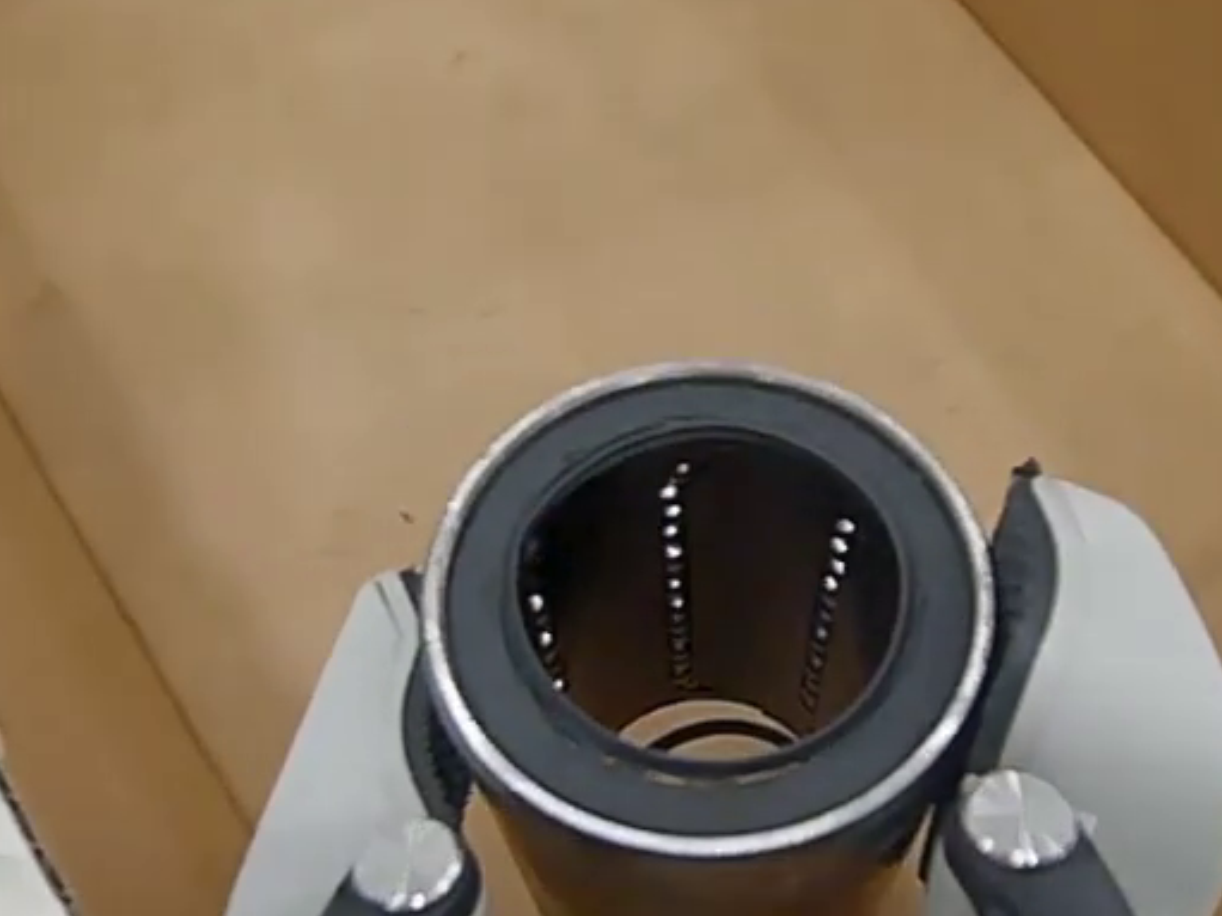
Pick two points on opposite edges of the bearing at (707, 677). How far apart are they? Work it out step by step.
True size ≈ 5.1 cm
Edge pixels: (494, 807), (972, 517)
Apparent size = √((972 − 494)² + (807 − 517)²) = 559 px
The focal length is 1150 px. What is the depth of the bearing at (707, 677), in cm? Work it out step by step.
Depth = focal length × true size / apparent size = 1150 × 5.1 / 559 = 10.5 cm
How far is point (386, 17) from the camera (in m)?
0.228
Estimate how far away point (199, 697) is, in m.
0.193
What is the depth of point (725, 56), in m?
0.227
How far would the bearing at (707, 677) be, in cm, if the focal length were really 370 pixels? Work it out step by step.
Depth = focal length × true size / apparent size = 370 × 5.1 / 559 = 3.4 cm
